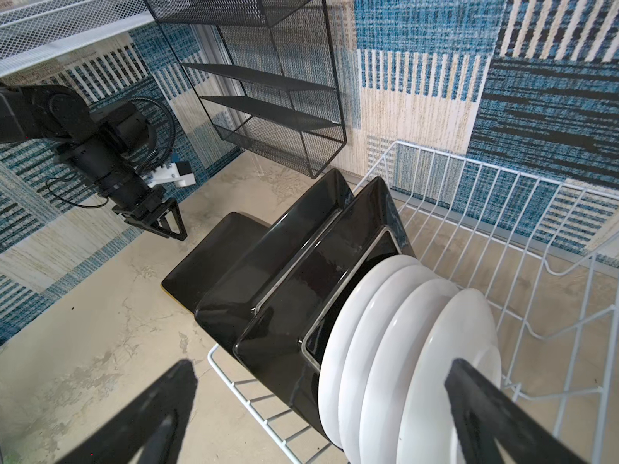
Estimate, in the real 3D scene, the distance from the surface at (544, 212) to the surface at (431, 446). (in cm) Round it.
About 36 centimeters.
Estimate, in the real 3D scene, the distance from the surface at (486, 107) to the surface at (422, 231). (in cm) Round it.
About 21 centimeters.
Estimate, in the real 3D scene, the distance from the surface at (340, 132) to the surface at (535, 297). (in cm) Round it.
About 44 centimeters.
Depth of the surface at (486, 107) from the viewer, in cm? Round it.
I'd estimate 38 centimeters.
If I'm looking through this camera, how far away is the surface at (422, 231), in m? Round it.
It's roughly 0.49 meters from the lens.
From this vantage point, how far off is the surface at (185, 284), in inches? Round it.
That's 20 inches.
